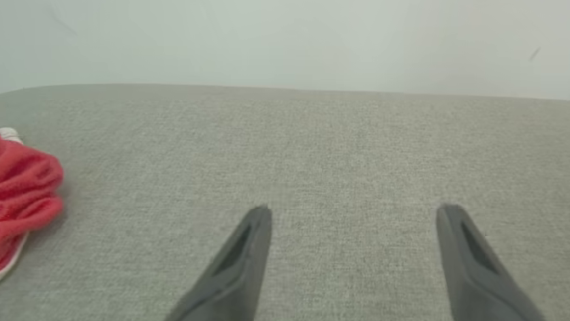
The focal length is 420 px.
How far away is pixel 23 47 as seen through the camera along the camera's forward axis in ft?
1.880

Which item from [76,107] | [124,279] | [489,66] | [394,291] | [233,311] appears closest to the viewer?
[233,311]

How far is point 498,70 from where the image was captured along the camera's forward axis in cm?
51.5

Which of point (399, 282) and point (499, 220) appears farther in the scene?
point (499, 220)

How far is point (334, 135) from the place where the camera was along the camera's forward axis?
0.293m

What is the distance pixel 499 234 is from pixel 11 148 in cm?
25.2

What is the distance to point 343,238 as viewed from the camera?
0.200 m

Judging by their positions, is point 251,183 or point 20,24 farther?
point 20,24

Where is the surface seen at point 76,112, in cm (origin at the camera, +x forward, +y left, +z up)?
(35.6, 16.3, 3.7)

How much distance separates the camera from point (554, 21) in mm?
480

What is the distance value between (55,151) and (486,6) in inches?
18.55

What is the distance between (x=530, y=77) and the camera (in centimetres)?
51.5

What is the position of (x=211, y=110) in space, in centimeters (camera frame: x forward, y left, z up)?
(34.0, 5.6, 3.8)

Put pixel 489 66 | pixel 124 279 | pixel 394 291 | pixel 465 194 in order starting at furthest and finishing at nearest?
pixel 489 66 > pixel 465 194 > pixel 124 279 > pixel 394 291

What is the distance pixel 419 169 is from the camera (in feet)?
0.808

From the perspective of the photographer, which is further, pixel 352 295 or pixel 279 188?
pixel 279 188

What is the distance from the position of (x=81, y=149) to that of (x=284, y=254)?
0.578 feet

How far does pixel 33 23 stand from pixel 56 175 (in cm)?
40.8

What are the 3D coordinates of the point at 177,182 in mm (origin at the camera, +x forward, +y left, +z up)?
(252, 61, -13)

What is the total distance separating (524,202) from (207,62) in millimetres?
438

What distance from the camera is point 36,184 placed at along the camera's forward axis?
22.1cm

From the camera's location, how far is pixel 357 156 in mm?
263

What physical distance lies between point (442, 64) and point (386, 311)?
1.431 ft
